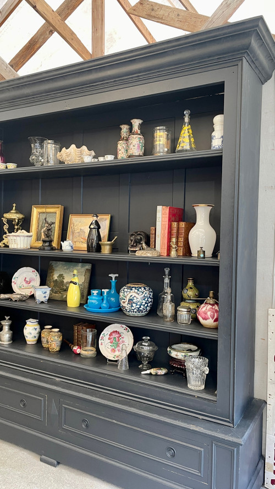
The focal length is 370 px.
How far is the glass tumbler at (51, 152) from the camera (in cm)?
240.4
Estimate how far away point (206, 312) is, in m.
1.893
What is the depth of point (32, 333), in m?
2.555
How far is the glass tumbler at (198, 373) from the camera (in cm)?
186.3
